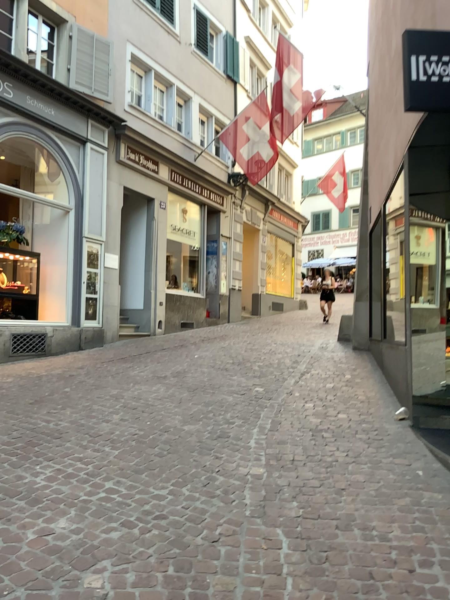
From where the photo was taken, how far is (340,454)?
3.63 metres

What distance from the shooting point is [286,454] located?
3662 millimetres

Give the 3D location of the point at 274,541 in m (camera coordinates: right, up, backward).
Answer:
(0.25, -1.23, -2.48)

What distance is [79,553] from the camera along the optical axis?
2242 millimetres

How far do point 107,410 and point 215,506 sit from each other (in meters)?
2.07

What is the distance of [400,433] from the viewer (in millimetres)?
4113

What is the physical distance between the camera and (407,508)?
281cm

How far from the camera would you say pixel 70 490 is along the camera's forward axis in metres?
2.86

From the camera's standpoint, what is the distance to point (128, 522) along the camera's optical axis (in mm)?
2537

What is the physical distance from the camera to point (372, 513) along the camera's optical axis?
2.76 m

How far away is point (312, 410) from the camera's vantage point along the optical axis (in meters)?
4.84

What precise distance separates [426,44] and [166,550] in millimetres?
2972

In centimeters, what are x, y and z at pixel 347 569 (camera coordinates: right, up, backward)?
(56, -125, -226)

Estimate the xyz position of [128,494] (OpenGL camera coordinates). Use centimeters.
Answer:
(-54, -115, -285)
